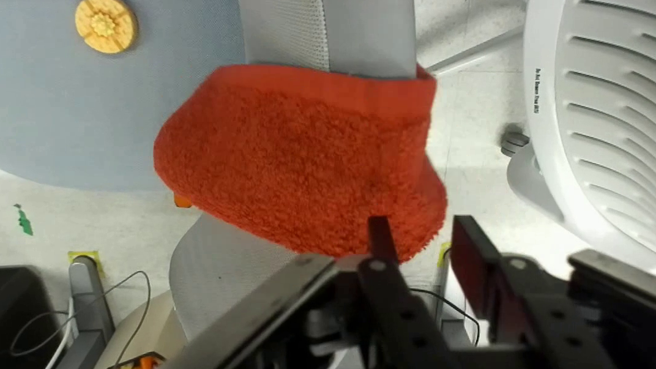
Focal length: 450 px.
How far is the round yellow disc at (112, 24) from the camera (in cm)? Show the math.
Actual size: about 8.1 cm
Endpoints: (75, 24), (137, 24)
Size in pixels = 137 - 75 = 62 px
Distance = focal length * actual size / size in pixels = 450 * 8.1 / 62 = 58.8 cm
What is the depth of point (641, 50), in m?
0.405
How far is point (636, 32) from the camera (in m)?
0.415
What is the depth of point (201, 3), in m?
0.601
